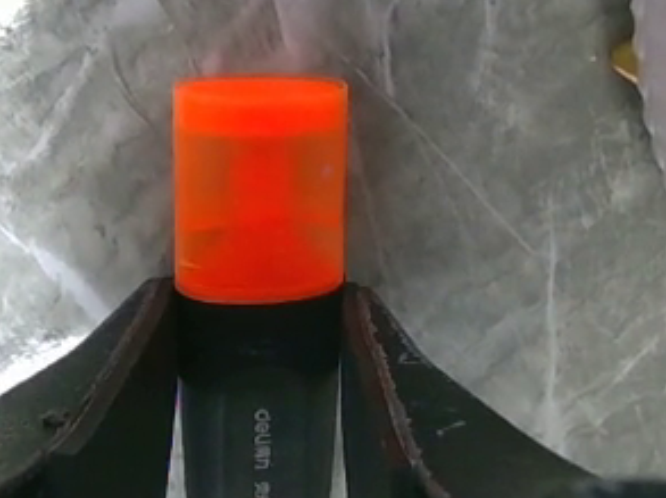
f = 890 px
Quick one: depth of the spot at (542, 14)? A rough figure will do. roughly 14 centimeters
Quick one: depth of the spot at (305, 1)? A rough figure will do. roughly 14 centimeters
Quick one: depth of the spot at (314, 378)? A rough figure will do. roughly 15 centimeters
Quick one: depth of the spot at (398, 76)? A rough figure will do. roughly 14 centimeters
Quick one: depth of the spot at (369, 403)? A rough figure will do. roughly 10 centimeters
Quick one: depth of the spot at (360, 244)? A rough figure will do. roughly 16 centimeters
